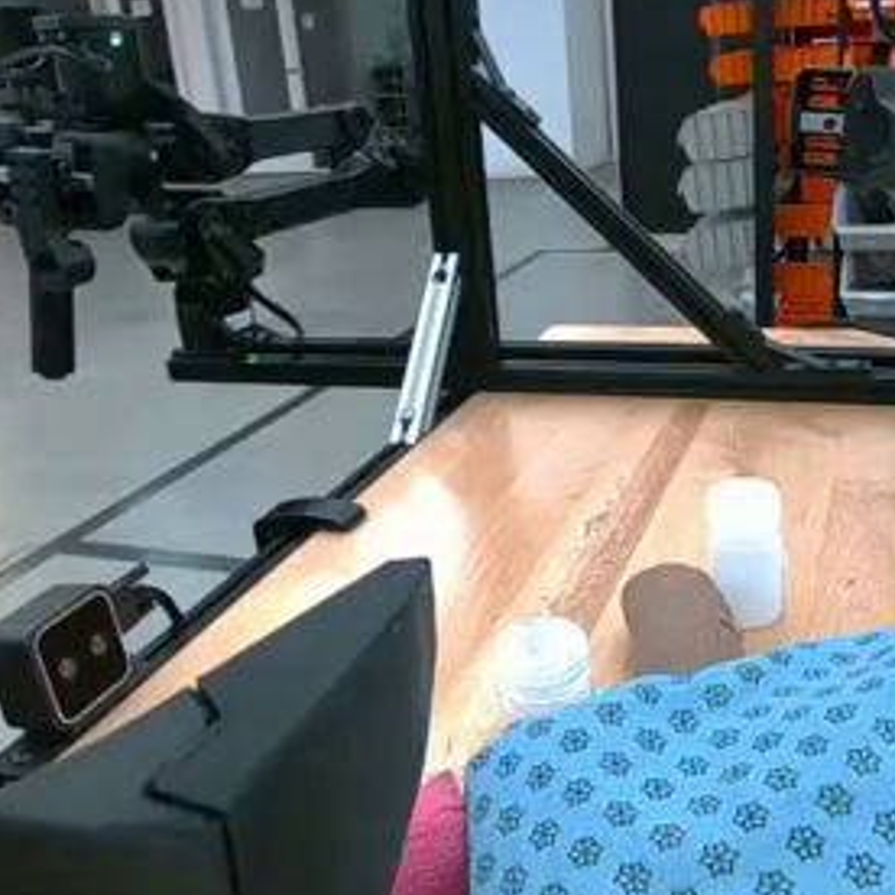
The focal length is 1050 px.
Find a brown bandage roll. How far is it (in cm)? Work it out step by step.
Location: (682, 633)
Edge pixels: (626, 625), (729, 612)
Span in pixels = √((729 - 626)² + (625 - 612)²) = 104 px
True span ≈ 4.4 cm
Distance = focal length × true span / span in pixels = 1050 × 4.4 / 104 = 44.4 cm
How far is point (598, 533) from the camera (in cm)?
56.4
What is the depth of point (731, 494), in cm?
48.7
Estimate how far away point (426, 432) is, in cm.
72.9
